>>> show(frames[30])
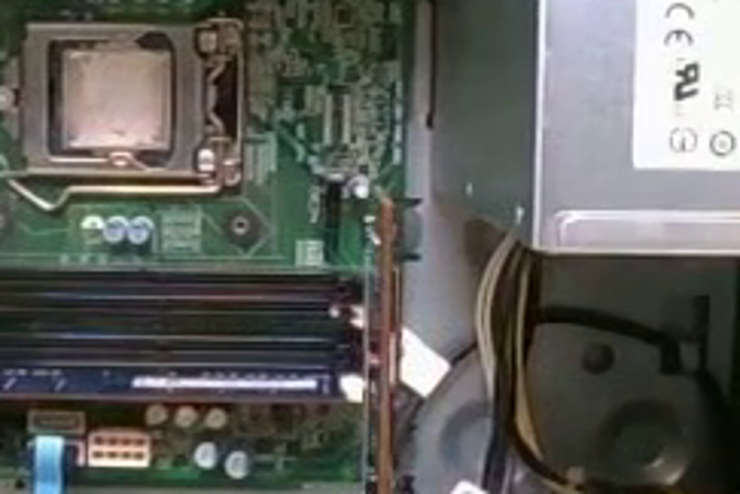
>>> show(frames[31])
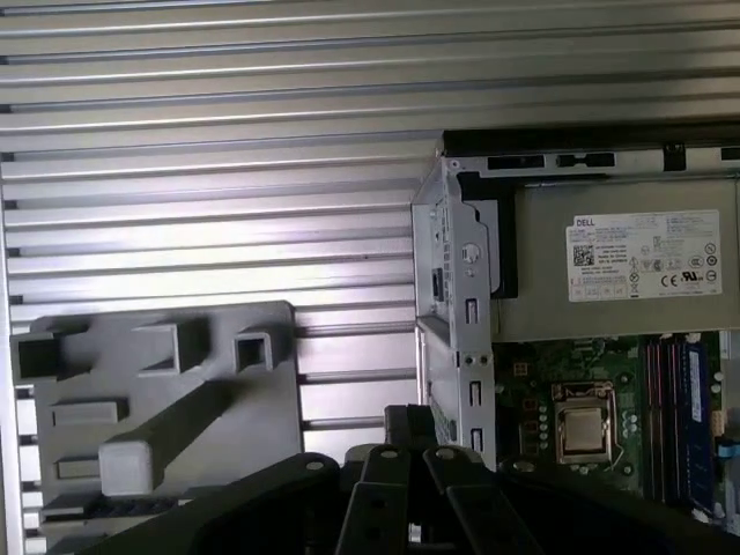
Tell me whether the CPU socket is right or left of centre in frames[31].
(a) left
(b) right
b
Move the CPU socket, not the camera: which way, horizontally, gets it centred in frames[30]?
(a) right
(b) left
a
